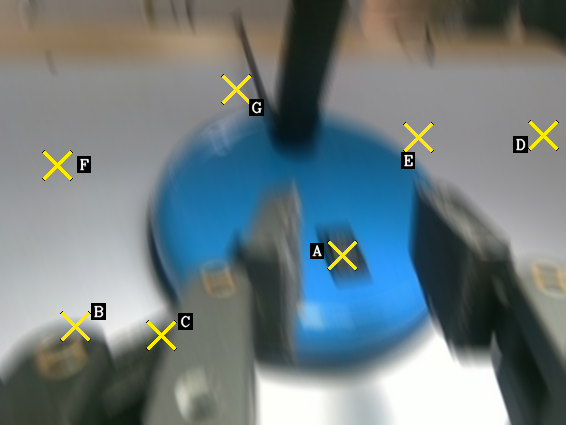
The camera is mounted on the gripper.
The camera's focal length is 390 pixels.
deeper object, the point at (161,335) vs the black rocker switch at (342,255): The black rocker switch at (342,255)
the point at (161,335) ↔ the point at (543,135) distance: 13 inches
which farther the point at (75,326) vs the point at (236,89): The point at (236,89)
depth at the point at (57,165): 8 inches
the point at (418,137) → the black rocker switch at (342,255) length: 6 inches
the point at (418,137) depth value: 10 inches
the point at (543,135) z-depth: 11 inches
